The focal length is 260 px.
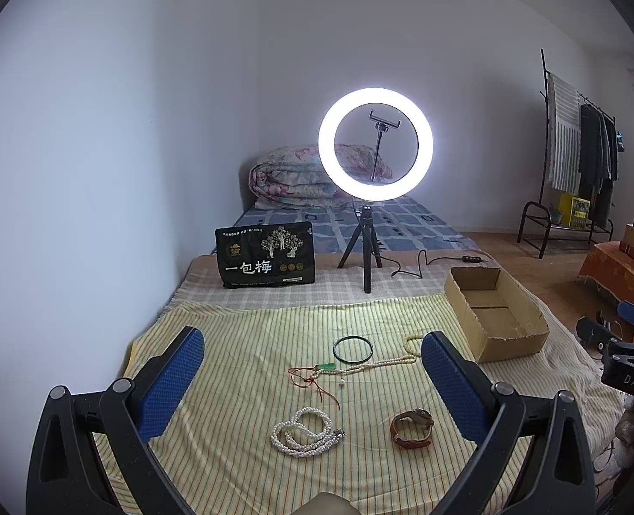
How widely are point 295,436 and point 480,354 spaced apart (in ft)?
1.092

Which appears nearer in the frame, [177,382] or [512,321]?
[177,382]

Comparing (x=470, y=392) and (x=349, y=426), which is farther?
(x=349, y=426)

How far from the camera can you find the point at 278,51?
4.471 feet

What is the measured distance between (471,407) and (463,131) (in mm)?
2133

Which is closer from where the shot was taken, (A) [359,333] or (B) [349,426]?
(B) [349,426]

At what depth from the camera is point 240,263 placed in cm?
61.3

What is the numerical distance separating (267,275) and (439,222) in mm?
935

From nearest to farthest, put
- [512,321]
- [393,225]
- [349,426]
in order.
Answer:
[349,426] < [512,321] < [393,225]

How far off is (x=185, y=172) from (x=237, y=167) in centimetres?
58.0

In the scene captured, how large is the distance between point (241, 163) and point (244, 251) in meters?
0.847

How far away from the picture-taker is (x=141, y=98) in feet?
1.265

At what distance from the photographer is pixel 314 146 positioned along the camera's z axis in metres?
1.295

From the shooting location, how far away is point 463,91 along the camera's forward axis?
1.465 m

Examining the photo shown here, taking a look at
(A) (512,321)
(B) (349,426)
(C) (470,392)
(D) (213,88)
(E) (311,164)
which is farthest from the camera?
(E) (311,164)

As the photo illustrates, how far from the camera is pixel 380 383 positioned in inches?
14.57

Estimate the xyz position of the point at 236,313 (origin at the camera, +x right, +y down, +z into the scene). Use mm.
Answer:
(-169, 117, 526)

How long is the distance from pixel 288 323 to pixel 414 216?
3.246 ft

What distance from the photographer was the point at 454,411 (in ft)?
0.240

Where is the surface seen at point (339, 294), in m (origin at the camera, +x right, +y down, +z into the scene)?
(0.053, 0.085, 0.607)

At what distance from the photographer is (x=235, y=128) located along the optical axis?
1.123 meters

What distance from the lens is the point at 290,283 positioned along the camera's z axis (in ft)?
2.110

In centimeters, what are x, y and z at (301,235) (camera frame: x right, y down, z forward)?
(-3.8, -5.2, 62.7)
